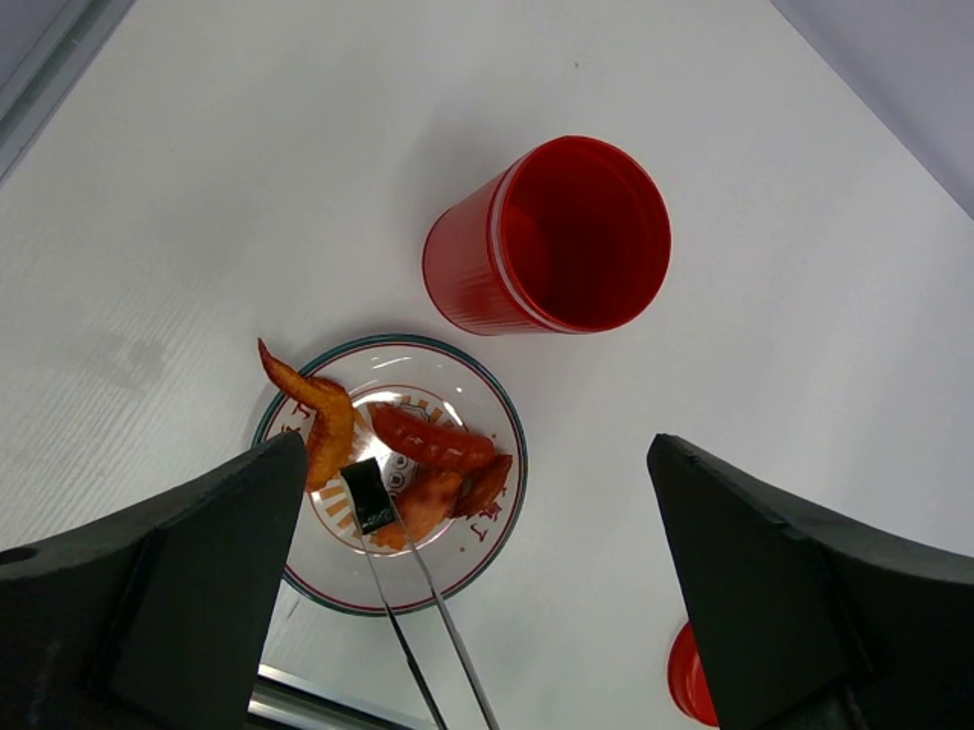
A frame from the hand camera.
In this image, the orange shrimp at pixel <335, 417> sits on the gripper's left.
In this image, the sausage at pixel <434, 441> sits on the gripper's left.
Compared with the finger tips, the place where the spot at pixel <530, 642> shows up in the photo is lower.
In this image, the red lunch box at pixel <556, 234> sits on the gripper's right.
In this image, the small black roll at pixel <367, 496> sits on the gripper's left.
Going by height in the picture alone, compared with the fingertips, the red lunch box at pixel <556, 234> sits higher.
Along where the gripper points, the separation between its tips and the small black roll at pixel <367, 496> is 11.9 cm.
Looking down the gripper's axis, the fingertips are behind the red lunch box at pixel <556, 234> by 28.3 cm.
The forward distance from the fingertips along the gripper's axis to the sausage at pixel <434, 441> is 15.1 cm.
